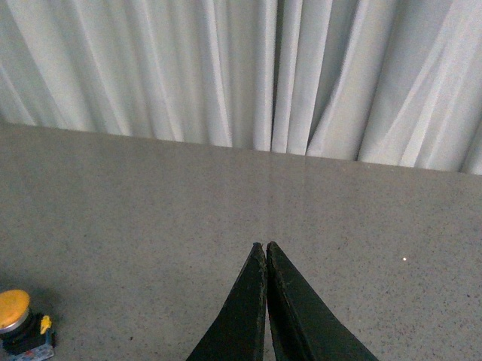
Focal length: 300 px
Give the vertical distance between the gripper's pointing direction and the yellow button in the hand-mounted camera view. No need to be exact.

Nudge it 15 centimeters down.

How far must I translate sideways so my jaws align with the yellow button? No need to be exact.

It comes to 21 centimeters left.

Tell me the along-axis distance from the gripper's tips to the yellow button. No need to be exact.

Close to 10 centimeters.

